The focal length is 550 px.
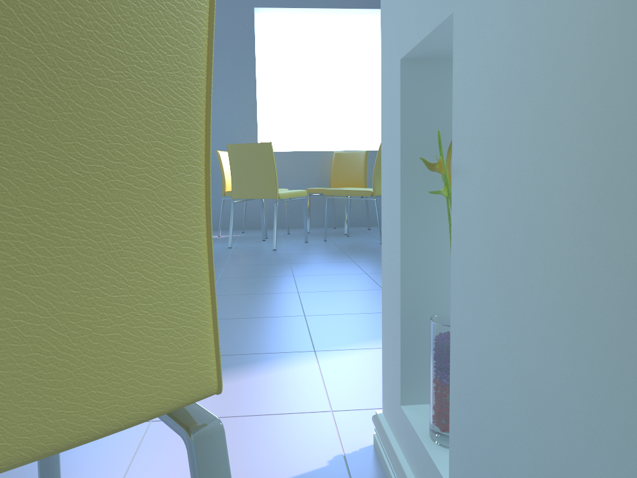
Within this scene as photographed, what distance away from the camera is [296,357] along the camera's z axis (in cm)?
143

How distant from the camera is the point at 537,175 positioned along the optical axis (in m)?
0.38

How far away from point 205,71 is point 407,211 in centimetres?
51

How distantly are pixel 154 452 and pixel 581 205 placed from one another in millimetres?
849

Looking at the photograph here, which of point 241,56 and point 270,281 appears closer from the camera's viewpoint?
point 270,281

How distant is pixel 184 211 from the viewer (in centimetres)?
31

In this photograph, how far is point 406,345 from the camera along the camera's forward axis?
0.80 meters

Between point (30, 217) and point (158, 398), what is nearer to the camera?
point (30, 217)

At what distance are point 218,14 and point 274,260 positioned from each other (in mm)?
2793

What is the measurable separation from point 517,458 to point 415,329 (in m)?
0.37

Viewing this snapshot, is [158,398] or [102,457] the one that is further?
[102,457]

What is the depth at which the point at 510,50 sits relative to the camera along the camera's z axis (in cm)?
42

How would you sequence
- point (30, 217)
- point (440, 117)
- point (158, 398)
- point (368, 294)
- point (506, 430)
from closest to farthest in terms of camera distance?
1. point (30, 217)
2. point (158, 398)
3. point (506, 430)
4. point (440, 117)
5. point (368, 294)

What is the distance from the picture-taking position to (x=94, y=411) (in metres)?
0.27

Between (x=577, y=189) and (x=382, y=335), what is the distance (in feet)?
2.03

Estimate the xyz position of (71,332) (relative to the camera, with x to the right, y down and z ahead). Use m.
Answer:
(-0.12, 0.04, 0.26)

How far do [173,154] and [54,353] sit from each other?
4.6 inches

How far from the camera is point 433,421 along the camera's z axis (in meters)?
0.69

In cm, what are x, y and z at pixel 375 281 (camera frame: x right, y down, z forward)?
(25, 19, 246)

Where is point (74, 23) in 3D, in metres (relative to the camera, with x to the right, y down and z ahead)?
(-0.11, -0.09, 0.24)

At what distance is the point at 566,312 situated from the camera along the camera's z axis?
35 centimetres

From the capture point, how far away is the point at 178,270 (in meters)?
0.31

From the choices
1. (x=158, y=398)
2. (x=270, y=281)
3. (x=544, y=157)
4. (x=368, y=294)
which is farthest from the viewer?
(x=270, y=281)
